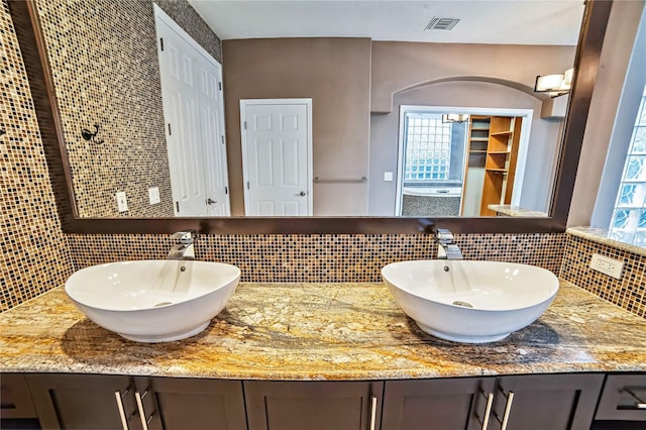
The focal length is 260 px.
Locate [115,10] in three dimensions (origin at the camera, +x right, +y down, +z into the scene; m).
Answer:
(-0.93, -0.92, 1.16)

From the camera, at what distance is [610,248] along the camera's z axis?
3.40 ft

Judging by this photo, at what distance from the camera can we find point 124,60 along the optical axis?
3.91ft

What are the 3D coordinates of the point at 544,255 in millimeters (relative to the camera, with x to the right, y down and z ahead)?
(1066, 197, 1244)

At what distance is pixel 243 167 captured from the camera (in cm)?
128

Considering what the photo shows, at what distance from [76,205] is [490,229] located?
1963 mm

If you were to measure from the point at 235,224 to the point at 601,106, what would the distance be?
5.56 feet

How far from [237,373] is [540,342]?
3.09 ft

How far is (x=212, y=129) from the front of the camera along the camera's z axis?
1267 millimetres

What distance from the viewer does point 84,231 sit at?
125 centimetres

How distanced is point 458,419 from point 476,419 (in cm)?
5

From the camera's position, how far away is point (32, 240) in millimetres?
1115

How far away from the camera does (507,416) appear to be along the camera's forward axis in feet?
2.56

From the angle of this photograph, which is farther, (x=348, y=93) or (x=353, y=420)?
(x=348, y=93)

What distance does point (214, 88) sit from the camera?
1240mm

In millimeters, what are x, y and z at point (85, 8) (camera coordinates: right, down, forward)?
(-1030, -894, 1120)

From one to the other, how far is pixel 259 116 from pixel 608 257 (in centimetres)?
161

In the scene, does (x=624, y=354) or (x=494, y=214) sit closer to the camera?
(x=624, y=354)

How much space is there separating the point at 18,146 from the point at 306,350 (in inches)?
55.4

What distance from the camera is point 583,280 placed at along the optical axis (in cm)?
115
